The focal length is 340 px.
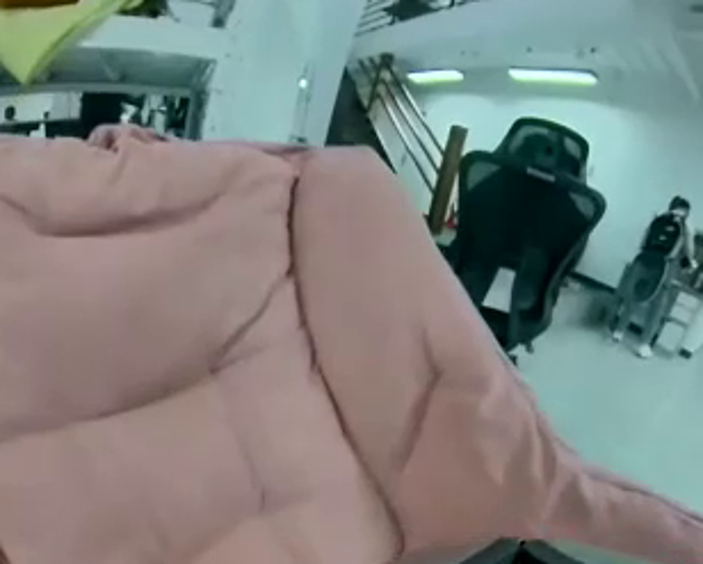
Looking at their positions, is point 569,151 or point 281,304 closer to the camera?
point 281,304

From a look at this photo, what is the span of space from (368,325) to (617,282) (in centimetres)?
363.6

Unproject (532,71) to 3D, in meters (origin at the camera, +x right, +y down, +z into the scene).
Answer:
(1.773, -2.519, 3.476)

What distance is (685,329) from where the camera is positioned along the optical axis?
2173mm

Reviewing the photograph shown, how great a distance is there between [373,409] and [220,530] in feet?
0.64

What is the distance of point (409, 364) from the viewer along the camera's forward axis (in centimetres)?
36.7

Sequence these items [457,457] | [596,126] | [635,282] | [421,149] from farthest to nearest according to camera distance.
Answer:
[421,149]
[596,126]
[635,282]
[457,457]

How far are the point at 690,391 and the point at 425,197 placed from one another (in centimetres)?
349.6

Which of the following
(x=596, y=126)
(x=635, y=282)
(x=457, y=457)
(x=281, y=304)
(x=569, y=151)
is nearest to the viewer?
(x=457, y=457)

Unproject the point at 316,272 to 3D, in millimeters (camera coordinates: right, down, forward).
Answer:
(-39, -10, 413)

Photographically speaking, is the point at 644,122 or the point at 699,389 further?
the point at 644,122

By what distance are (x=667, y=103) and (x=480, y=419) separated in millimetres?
4121

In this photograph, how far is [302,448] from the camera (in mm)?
346

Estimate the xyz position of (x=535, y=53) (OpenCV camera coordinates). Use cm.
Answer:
(174.8, -271.6, 339.7)

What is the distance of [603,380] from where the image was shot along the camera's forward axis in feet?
6.15

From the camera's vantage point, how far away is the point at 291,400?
363 mm

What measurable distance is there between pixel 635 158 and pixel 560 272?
2.87 meters

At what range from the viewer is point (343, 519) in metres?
0.33

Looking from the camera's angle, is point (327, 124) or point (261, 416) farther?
point (327, 124)

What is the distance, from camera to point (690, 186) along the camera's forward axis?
2.32 m

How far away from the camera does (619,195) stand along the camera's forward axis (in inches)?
113.85

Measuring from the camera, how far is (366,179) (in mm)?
442

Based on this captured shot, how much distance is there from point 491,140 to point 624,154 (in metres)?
1.63
